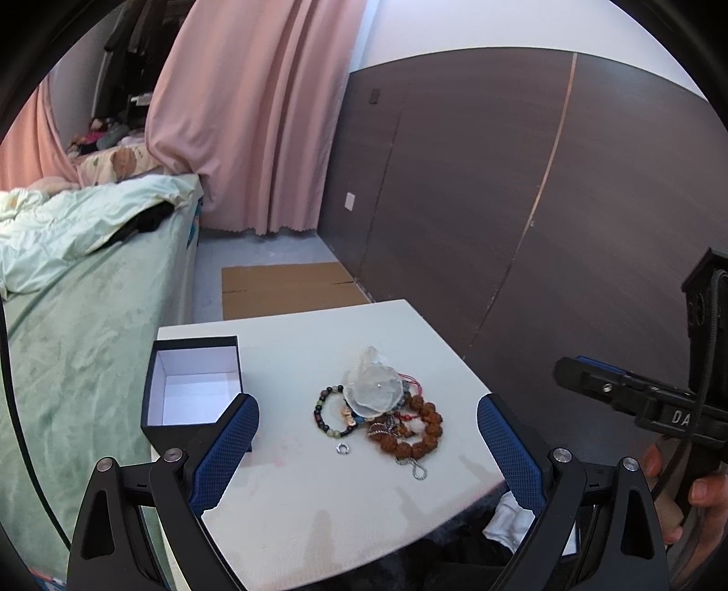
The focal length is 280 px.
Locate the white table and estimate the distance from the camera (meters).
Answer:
(318, 513), 0.207 meters

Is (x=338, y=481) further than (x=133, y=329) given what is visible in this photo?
No

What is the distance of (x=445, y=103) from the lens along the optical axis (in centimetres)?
75.6

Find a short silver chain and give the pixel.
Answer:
[416,470]

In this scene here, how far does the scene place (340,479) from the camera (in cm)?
24.3

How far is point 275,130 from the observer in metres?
1.242

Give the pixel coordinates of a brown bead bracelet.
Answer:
(416, 436)

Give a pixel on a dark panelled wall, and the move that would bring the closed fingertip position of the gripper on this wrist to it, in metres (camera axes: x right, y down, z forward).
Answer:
[523, 204], offset (0.412, -0.328, 0.480)

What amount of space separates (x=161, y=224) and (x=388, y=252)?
34.92 inches

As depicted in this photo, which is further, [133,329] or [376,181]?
[376,181]

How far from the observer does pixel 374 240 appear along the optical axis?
4.132ft

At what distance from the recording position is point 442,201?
0.864 meters

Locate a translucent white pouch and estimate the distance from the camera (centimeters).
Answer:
(374, 391), 29.9 centimeters

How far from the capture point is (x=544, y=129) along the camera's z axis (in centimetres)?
49.1

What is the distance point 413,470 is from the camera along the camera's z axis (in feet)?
0.868

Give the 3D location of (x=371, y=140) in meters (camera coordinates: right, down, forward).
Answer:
(0.025, -0.859, 1.178)

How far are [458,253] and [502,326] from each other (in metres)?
0.270

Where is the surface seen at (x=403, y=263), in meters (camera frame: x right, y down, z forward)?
(0.149, -0.209, 1.099)

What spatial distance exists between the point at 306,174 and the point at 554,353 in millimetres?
1561

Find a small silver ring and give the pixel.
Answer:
[342,449]

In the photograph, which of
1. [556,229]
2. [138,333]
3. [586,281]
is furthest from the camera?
[556,229]

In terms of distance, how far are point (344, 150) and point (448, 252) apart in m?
1.020

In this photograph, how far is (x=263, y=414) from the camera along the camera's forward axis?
0.284m
